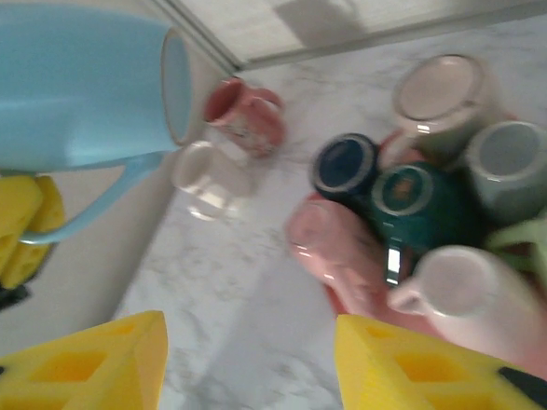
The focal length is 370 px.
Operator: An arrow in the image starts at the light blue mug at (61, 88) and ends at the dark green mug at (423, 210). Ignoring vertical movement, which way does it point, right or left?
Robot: Right.
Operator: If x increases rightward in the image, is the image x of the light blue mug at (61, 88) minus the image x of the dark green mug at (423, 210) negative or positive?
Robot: Negative.
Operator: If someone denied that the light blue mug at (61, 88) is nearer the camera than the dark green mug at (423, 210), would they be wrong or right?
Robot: Wrong.
